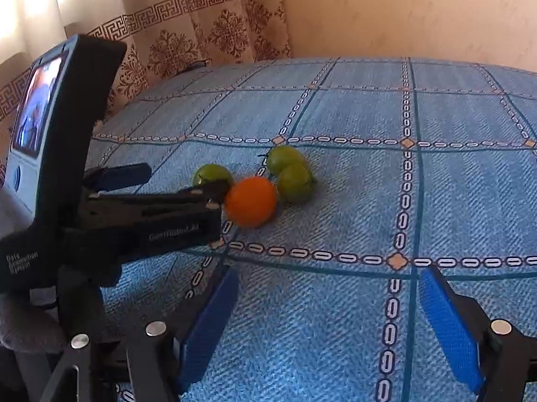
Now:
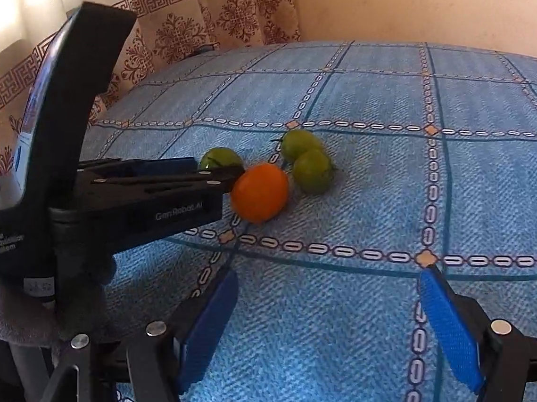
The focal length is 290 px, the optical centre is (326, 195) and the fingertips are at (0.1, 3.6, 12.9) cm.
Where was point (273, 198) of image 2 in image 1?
[261, 207]
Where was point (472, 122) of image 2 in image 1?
[447, 134]
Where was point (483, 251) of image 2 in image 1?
[451, 253]
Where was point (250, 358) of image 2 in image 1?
[237, 350]
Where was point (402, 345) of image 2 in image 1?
[374, 338]
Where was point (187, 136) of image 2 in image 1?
[180, 151]
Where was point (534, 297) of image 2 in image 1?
[501, 295]
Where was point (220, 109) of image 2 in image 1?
[212, 126]
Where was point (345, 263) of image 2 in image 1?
[323, 266]
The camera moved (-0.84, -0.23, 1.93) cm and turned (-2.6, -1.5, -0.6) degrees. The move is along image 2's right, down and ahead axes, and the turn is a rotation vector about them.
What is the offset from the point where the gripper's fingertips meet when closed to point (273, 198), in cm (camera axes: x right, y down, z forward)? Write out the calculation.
Match in image 1: (261, 207)
Lens distortion: small
With the camera's turn undone = (261, 207) rotated by (2.6, 1.5, 0.6) degrees = (269, 193)
Parallax in y = 193 - 198 = -5 px, too small to triangulate
Estimated depth ≈ 17.6 cm
Right of the camera = (x - centre x) · depth / focal length = (273 - 326) · 17.6 / 290 = -3.2 cm
Down from the camera = (y - centre y) · depth / focal length = (198 - 195) · 17.6 / 290 = 0.2 cm
From the fingertips = (right, down, depth) - fingertips = (-3.2, 0.2, 17.6) - (0.1, 3.6, 12.9) = (-3.3, -3.4, 4.7) cm
Between the fingers? no
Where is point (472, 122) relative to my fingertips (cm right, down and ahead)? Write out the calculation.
Match in image 1: (447, 134)
Lens distortion: too large to triangulate
Estimated depth ≈ 23.7 cm
Right of the camera ≈ 13.4 cm
Down from the camera ≈ -6.7 cm
From the fingertips = (right, down, depth) - fingertips = (13.4, -6.7, 23.7) - (0.1, 3.6, 12.9) = (13.3, -10.3, 10.8) cm
Between the fingers? no
